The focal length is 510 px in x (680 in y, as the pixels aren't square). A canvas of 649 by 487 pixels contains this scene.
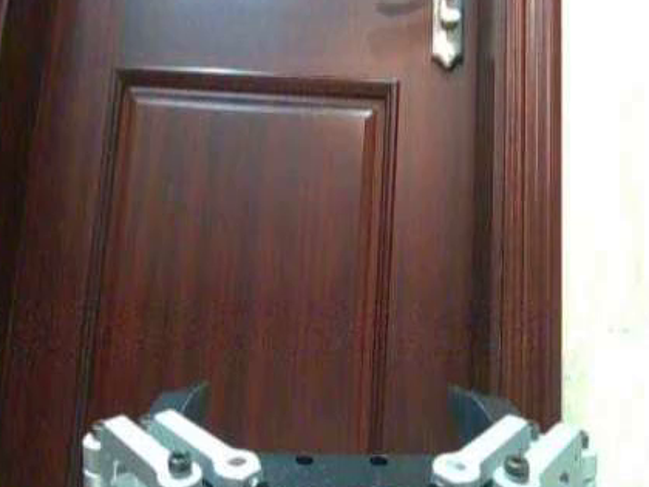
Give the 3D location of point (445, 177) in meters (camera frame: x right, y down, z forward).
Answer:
(0.177, -0.072, 0.739)

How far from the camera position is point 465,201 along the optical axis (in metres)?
0.729

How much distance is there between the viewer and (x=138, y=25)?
799mm

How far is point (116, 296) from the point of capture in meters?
0.747

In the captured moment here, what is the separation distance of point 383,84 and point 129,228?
420 mm

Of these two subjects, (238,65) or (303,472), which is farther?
(238,65)

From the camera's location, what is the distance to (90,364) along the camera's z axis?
0.737 m

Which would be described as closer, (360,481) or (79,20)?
(360,481)

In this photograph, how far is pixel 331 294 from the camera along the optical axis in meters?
0.729

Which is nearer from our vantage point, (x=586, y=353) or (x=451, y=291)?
(x=586, y=353)

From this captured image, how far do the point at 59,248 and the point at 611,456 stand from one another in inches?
30.42

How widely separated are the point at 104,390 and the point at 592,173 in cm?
69.9

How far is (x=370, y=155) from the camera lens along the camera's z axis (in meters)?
0.751

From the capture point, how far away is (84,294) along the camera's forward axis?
2.456 ft

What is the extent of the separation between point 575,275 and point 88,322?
2.195ft

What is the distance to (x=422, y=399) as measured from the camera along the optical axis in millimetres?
703

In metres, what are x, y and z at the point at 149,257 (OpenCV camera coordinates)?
(-0.263, 0.016, 0.752)
